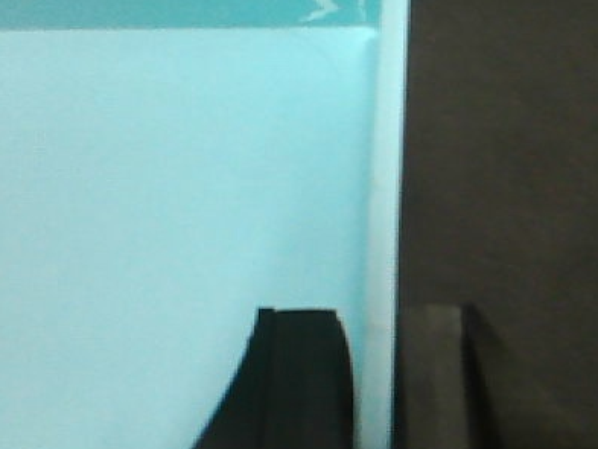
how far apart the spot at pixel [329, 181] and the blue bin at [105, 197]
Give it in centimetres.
About 6.4cm, straight-line.
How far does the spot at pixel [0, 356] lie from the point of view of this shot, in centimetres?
Looks like 21.9cm.
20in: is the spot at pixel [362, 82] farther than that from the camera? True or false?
false
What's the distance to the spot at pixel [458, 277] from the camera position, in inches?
That's 14.4in.
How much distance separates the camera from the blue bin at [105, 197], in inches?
That's 8.8in.
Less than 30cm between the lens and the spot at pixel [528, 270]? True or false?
false
